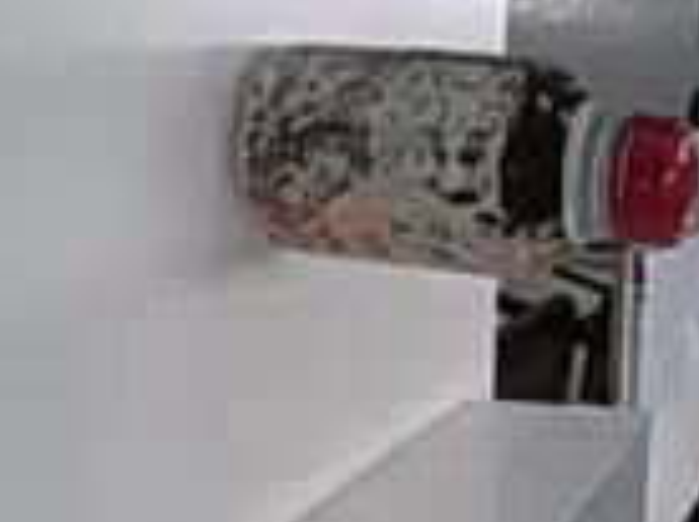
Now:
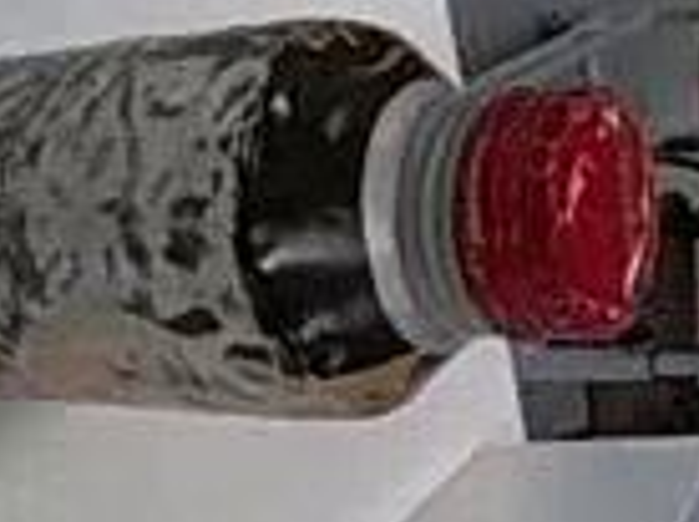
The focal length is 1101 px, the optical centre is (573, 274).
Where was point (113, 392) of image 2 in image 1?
[382, 238]
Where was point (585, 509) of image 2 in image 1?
[551, 440]
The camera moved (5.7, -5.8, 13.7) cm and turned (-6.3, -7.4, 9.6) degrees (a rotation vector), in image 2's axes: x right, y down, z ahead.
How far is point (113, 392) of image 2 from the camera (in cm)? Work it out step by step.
Match in image 1: (382, 238)
Lens distortion: small
Without the rotation = (382, 238) rotated by (6.3, 7.4, -9.6) degrees = (511, 138)
Parallax in x = 511 - 113 = 398 px
Pixels from centre = 511 - 573 = -62 px
Depth = (focal length * move right - pixels from centre * move ahead) / parallax = (1101 * 5.7 - (-62) * 13.7) / 398 = (6275.7 - (-849.4)) / 398 = 7125.1 / 398 = 17.9 cm
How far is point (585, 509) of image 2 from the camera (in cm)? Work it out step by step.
Match in image 1: (551, 440)
Lens distortion: small
Without the rotation = (551, 440) rotated by (6.3, 7.4, -9.6) degrees = (711, 308)
Parallax in y = 308 - 509 = -201 px
Pixels from centre = 308 - 274 = 34 px
Depth = (focal length * move down - pixels from centre * move ahead) / parallax = (1101 * (-5.8) - 34 * 13.7) / (-201) = (-6385.8 - 465.8) / (-201) = -6851.6 / (-201) = 34.1 cm
